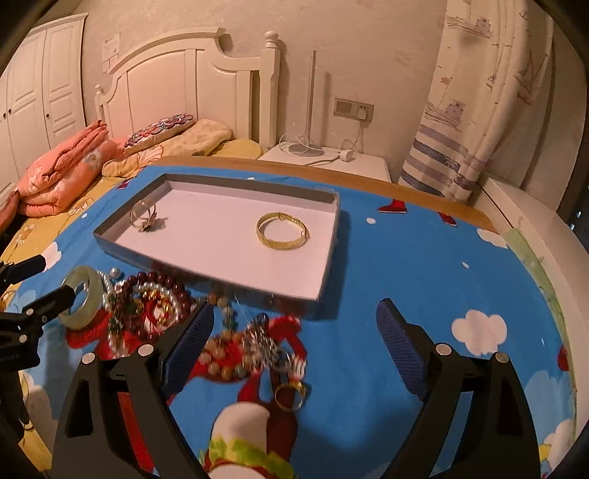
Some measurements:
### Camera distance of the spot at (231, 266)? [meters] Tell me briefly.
Around 0.226 meters.

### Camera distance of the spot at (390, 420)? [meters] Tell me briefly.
Around 0.120 meters.

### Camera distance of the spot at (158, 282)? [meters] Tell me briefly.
Around 0.191 meters.

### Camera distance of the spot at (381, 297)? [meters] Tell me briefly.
Around 0.208 meters.

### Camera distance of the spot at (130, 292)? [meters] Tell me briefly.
Around 0.173 meters.

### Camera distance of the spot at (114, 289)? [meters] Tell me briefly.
Around 0.174 meters.

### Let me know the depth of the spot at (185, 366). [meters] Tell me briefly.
0.072 meters.

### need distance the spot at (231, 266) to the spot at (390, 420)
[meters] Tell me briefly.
It comes to 0.203 meters.

